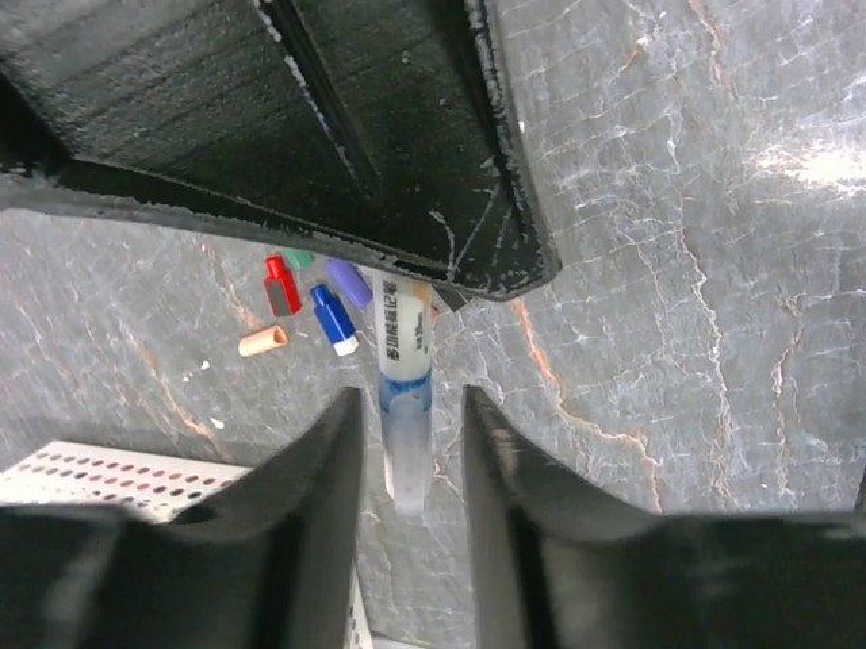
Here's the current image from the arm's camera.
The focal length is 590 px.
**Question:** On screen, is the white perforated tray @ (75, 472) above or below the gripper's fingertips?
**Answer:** below

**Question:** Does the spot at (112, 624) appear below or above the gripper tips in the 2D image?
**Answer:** below

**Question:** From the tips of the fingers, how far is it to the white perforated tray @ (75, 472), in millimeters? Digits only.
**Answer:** 389

